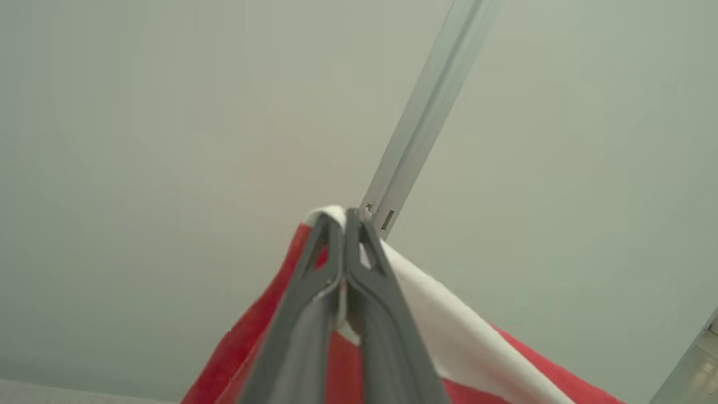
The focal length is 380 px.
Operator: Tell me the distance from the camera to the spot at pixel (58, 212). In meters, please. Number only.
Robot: 0.444
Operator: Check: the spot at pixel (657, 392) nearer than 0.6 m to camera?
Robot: No
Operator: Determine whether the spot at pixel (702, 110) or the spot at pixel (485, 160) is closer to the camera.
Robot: spot at pixel (485, 160)
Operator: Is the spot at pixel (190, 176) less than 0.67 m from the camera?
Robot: Yes
